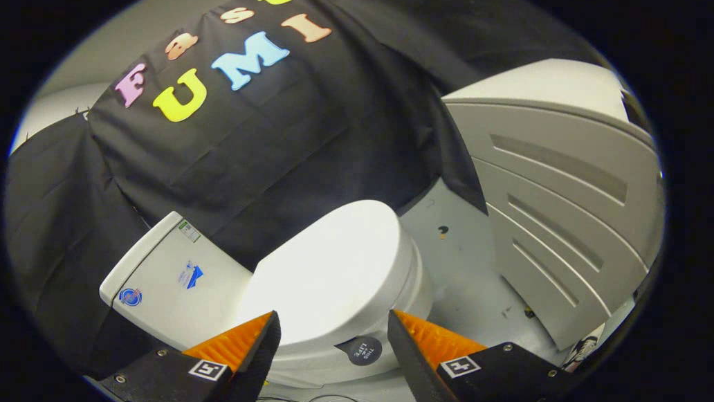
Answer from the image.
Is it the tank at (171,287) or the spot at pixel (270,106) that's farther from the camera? It's the spot at pixel (270,106).
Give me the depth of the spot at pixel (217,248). It's about 49.1 cm away.
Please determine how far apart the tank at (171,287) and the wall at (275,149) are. It comes to 82.5 cm.
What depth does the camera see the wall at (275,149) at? 98.4 cm or so.
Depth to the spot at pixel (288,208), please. That's 106.6 cm.
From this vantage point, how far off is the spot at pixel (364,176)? It's 110.2 cm away.
